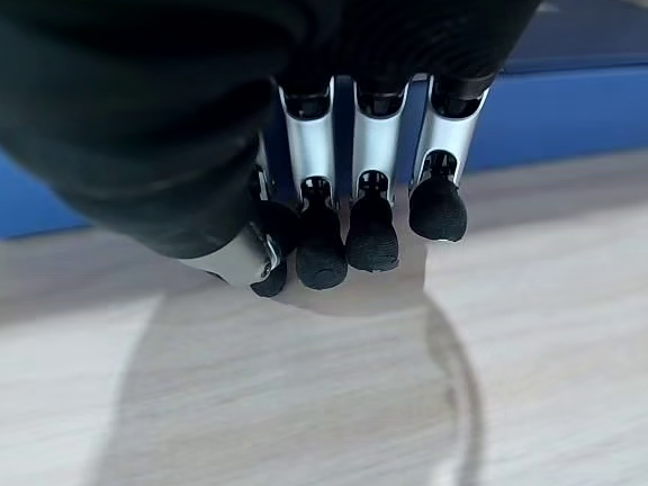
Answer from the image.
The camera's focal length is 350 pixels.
How far does the camera sit from the point at (385, 446) in cm? Round it. Tell me briefly.
Answer: That's 11 cm.
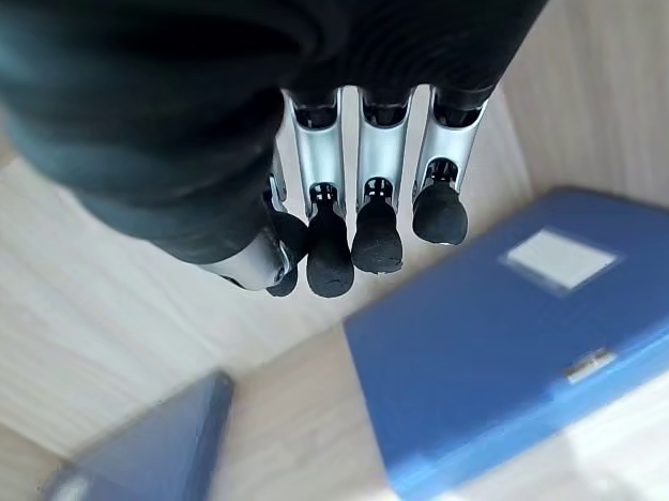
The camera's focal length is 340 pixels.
How far does the camera sit from the point at (374, 192) in cm? Round it. Tell me briefly.
Answer: That's 13 cm.
